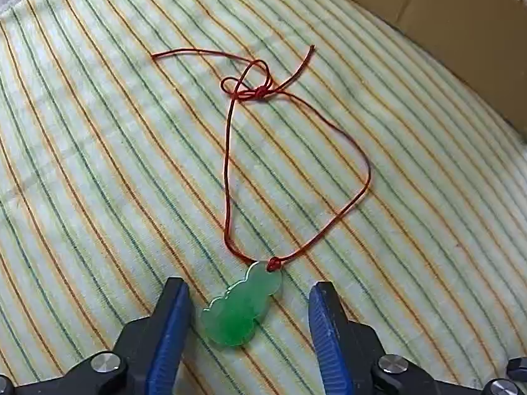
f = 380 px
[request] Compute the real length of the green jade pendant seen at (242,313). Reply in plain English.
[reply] End to end, the green jade pendant seen at (242,313) spans about 3.4 centimetres.
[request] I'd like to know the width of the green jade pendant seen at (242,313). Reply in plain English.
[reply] A grasp on the green jade pendant seen at (242,313) requires a jaw opening of about 1.6 centimetres.
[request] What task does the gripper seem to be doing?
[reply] It seems to be getting ready to pick up the green pendant on the red cord.
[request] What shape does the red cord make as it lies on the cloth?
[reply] A rough, uneven loop
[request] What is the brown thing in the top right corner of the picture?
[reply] Possibly a cardboard box
